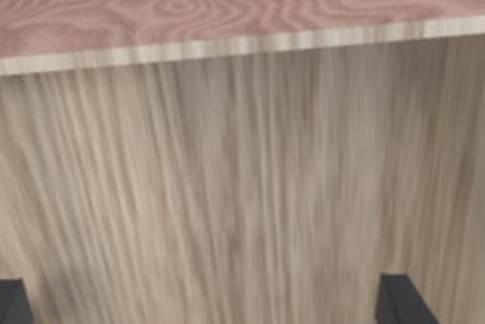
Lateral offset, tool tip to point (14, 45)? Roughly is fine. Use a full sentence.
To line the gripper up with point (14, 45), it needs to move 4 centimetres left.
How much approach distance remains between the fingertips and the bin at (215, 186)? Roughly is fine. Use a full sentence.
The fingertips would come level with the bin at (215, 186) after a forward move of 6 centimetres.
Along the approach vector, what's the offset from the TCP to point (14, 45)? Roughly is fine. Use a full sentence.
Depth-wise, along the approach, point (14, 45) lies in front of the fingers by 1 centimetre.
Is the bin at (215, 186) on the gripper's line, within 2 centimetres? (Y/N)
Y
